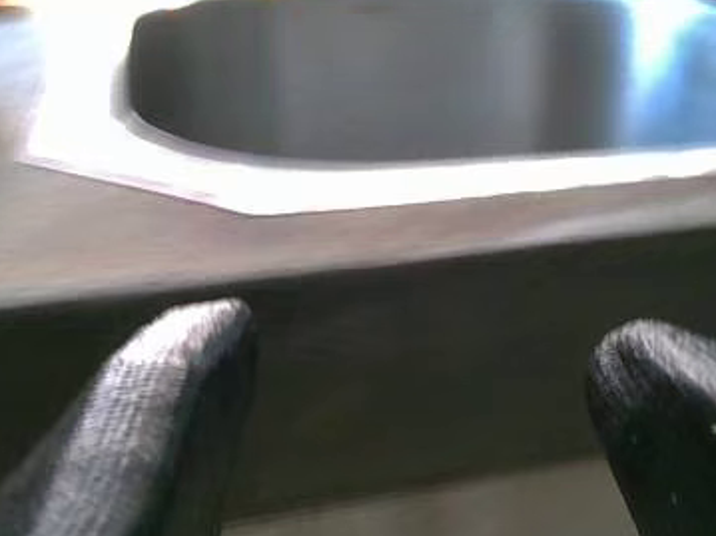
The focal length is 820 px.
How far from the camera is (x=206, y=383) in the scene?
8.0cm

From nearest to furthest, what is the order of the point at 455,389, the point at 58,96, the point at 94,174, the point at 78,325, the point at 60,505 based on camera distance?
the point at 60,505, the point at 78,325, the point at 455,389, the point at 94,174, the point at 58,96

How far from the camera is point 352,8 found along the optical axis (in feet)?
2.17

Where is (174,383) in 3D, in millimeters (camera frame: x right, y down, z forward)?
(-17, 11, 76)

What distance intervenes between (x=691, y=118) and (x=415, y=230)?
473 millimetres

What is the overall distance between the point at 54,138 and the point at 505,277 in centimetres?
17.7

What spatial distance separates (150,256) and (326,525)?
110 mm

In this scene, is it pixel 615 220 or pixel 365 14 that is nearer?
pixel 615 220

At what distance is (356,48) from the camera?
0.67 meters

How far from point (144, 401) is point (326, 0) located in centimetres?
62.2

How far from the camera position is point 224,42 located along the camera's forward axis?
2.048ft

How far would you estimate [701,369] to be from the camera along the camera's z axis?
0.272ft

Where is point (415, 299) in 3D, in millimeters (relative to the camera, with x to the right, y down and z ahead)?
(15, 8, 207)

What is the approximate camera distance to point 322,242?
0.21 m

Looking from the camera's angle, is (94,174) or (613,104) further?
(613,104)

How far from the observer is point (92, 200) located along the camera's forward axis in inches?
9.57

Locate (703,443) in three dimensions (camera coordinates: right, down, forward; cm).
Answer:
(3.2, 1.6, 7.6)

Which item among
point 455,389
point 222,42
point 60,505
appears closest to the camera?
point 60,505

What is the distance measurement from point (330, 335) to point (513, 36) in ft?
1.77

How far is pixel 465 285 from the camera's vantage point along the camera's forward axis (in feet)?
0.68

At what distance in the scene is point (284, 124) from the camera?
677 mm

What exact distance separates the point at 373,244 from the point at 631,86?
510 millimetres

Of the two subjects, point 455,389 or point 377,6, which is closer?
point 455,389
